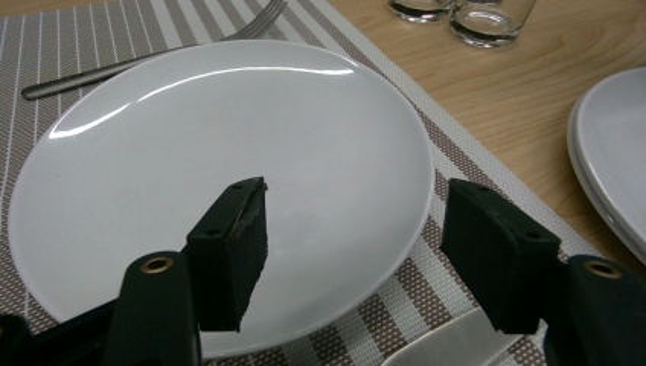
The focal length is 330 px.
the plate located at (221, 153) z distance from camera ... 0.18 meters
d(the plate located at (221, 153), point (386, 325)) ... 0.12 meters
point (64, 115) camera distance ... 0.18 meters
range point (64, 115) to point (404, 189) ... 0.19 meters
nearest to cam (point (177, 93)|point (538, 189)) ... point (538, 189)
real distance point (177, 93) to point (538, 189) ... 0.22 meters
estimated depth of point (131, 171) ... 0.18 meters
